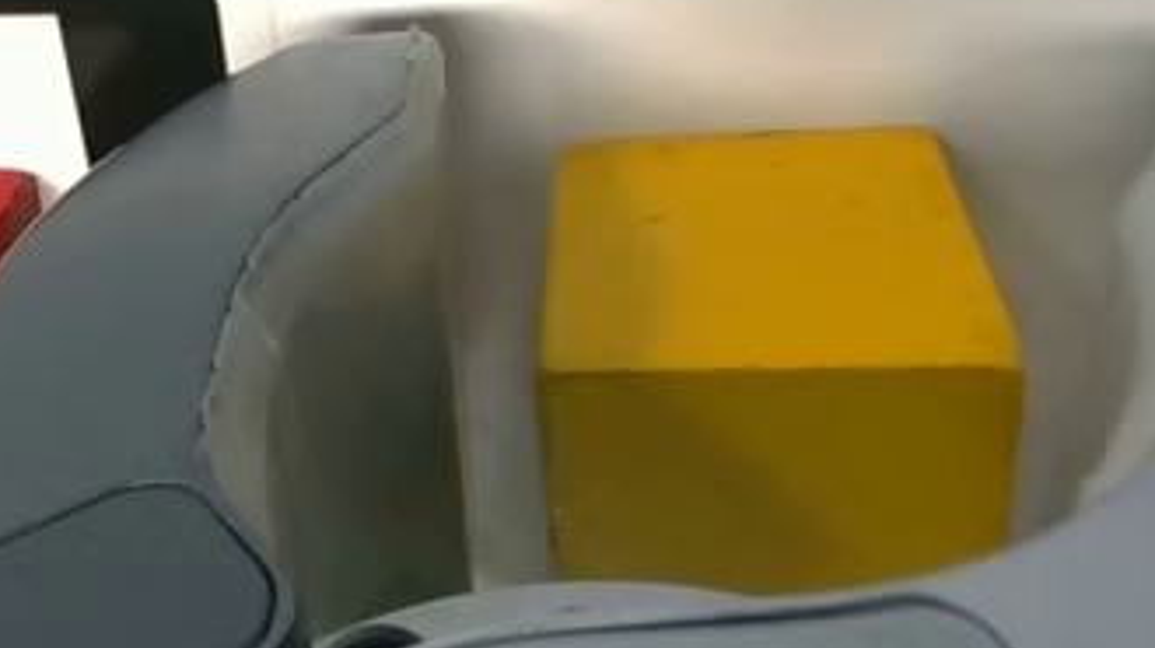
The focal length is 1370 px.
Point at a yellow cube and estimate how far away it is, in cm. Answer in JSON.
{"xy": [778, 345], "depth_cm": 11.4}
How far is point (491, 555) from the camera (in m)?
0.179
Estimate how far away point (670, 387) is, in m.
0.115
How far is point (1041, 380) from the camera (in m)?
0.155
